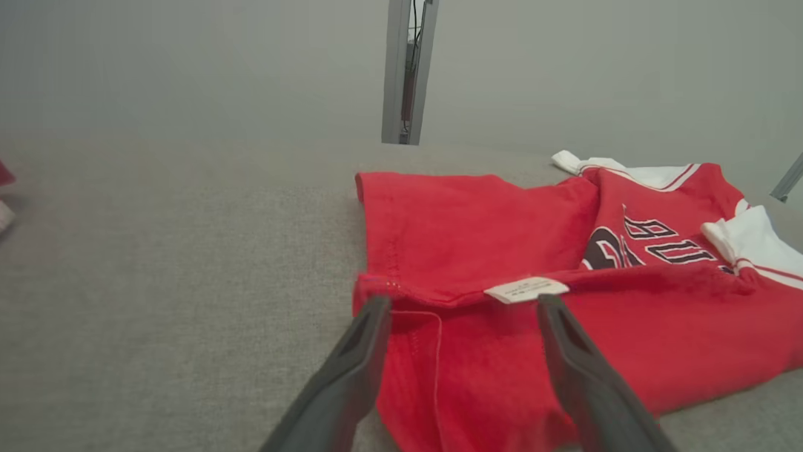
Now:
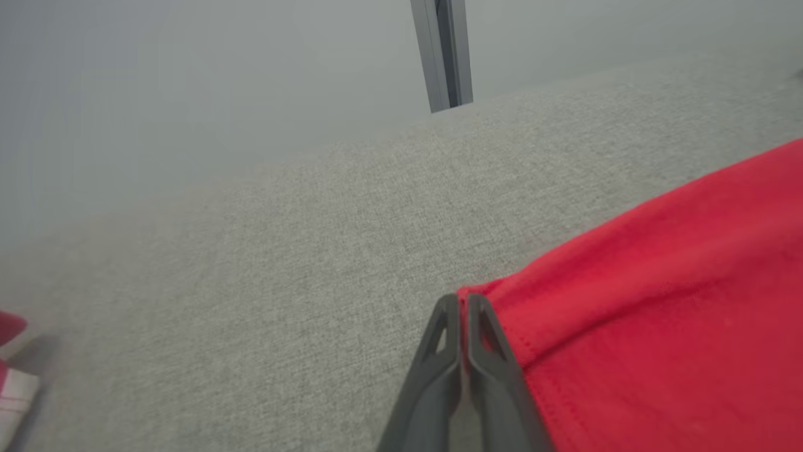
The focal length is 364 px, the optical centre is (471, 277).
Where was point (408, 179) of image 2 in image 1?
[327, 175]
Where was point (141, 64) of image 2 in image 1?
[139, 19]
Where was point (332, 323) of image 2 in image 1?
[240, 235]
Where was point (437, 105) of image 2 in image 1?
[388, 138]
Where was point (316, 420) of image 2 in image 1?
[211, 277]
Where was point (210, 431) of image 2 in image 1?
[140, 268]
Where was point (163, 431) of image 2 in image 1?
[105, 262]
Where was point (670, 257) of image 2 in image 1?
[453, 252]
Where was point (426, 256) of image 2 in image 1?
[317, 218]
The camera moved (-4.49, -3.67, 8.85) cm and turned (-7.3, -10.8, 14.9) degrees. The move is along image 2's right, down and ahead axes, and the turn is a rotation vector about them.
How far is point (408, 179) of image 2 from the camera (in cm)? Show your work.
In image 1: (327, 175)
Lens distortion: small
Corrected for the turn = (327, 175) rotated by (7.3, 10.8, -14.9) degrees = (371, 163)
Disparity in x = 371 - 408 = -37 px
Pixels from centre = 371 - 471 = -100 px
Depth = (focal length · move right - pixels from centre · move ahead) / disparity = (364 · (-4.49) - (-100) · 8.85) / (-37) = (-1634.36 - (-885)) / (-37) = -749.36 / (-37) = 20.3 cm
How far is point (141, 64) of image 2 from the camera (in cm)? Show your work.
In image 1: (139, 19)
Lens distortion: too large to triangulate
Depth ≈ 39.2 cm
